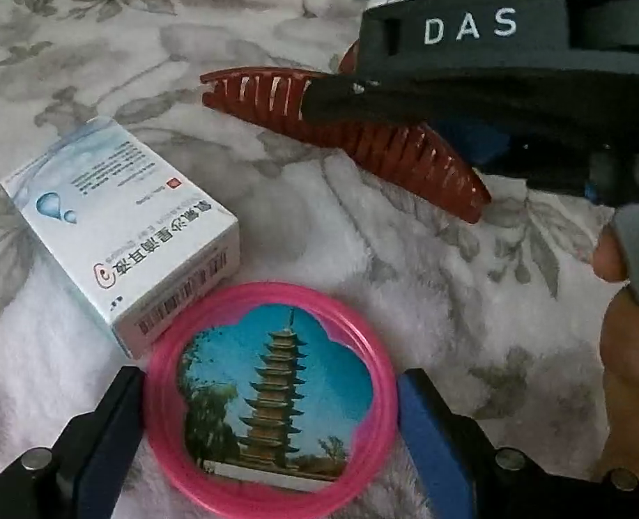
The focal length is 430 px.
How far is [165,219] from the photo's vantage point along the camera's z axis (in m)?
0.112

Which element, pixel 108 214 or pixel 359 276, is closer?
pixel 108 214

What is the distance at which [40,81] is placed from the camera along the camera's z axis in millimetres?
170

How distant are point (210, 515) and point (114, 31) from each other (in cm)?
24.5

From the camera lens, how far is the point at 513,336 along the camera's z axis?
0.487ft

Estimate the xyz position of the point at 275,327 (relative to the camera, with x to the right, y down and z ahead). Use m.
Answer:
(-0.013, 0.020, 0.126)

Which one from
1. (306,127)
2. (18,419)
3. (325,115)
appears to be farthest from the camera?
(306,127)

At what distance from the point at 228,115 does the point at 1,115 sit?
112 millimetres

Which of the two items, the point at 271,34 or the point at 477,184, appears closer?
the point at 477,184

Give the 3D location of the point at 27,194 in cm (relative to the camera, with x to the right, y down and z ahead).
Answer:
(-8.8, -2.0, 10.8)

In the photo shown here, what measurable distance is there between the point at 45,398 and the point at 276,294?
0.255 ft

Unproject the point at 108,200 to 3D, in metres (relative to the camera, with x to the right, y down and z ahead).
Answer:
(-0.060, -0.017, 0.112)

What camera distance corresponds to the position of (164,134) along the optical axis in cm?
16.5

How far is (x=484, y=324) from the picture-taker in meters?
0.149

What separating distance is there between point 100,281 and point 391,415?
87 mm

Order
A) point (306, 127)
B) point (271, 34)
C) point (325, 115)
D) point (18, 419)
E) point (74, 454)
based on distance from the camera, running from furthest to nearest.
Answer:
point (271, 34), point (306, 127), point (325, 115), point (18, 419), point (74, 454)

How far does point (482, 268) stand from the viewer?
0.534ft

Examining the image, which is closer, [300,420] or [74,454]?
[74,454]

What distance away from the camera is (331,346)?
4.93 inches

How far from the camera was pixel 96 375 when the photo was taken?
0.109 m

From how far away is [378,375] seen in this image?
0.121m

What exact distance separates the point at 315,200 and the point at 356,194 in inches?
0.71
